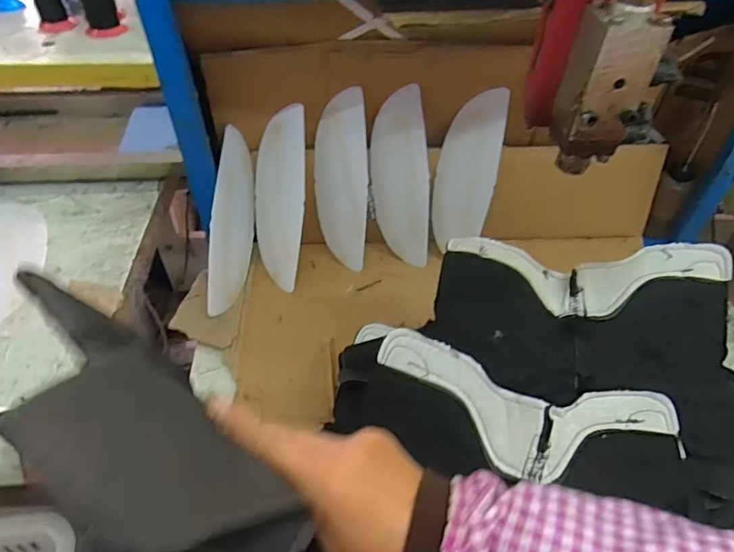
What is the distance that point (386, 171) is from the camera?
64.1cm

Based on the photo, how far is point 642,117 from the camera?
1.052ft

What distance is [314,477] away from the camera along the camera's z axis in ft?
0.891

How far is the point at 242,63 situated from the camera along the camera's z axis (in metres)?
0.557

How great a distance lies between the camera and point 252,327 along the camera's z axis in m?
0.599

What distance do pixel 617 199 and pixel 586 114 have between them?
1.516 feet

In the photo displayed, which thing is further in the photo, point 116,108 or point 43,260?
point 116,108

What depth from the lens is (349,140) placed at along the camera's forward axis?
0.611 m

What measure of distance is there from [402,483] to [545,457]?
0.456 ft

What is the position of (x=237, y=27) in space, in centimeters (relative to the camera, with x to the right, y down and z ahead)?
(-13.3, -25.5, 51.9)

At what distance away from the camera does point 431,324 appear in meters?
0.470

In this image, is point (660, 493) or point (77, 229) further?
point (77, 229)

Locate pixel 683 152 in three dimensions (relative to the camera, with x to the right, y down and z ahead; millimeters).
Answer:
(411, -161, 663)

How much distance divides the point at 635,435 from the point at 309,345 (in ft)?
1.104

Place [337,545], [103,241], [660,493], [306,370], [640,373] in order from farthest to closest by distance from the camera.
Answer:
[103,241] → [306,370] → [640,373] → [660,493] → [337,545]

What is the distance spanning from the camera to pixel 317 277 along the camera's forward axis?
0.652m

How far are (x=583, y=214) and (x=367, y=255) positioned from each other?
30.8 centimetres

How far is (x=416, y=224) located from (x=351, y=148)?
0.413 feet

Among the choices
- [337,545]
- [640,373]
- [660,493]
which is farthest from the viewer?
[640,373]

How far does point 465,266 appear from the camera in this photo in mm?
493

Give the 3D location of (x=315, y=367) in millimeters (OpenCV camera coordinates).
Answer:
(-57, 102, 565)

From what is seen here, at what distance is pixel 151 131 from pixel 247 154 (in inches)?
9.23

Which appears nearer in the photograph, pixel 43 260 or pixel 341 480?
pixel 341 480
